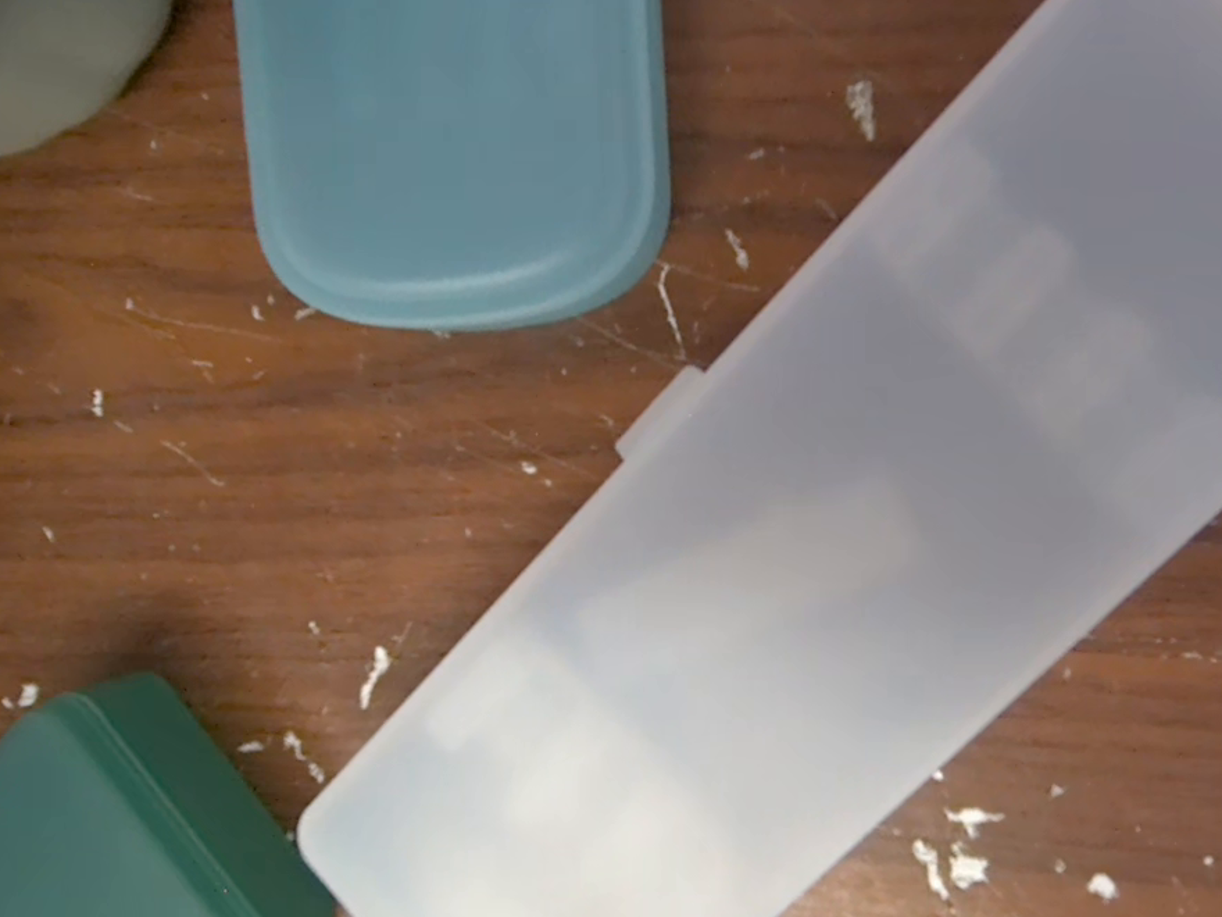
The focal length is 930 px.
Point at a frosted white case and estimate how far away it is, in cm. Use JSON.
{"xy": [1147, 252], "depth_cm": 13.9}
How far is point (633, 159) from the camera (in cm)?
16.1
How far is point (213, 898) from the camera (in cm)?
17.6
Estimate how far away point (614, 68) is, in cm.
15.9
